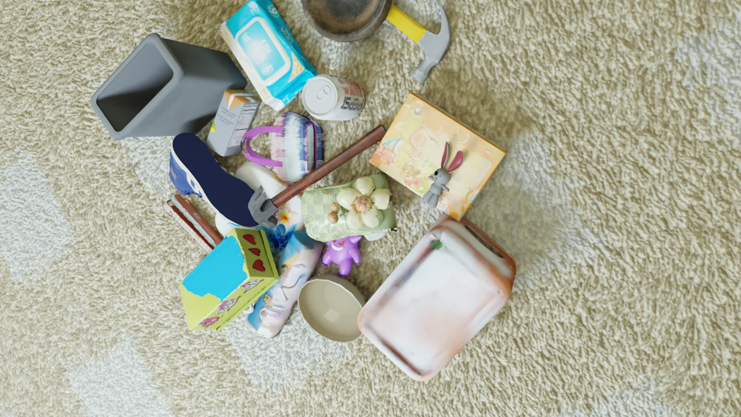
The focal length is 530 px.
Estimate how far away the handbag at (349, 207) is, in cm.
96.4
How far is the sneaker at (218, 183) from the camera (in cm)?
108.6
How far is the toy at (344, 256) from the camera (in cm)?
104.3
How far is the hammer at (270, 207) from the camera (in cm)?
100.3
